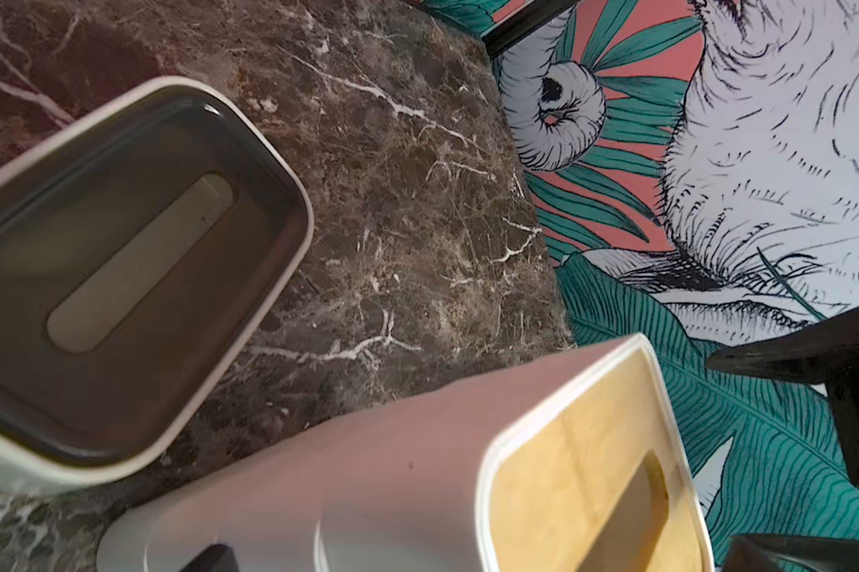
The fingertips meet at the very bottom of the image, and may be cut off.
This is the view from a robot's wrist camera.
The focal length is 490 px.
To be level with the grey lid at (x=64, y=312), the gripper must still advance 12.3 cm.
Compared with the jaws, the grey lid at (x=64, y=312) is off to the left.
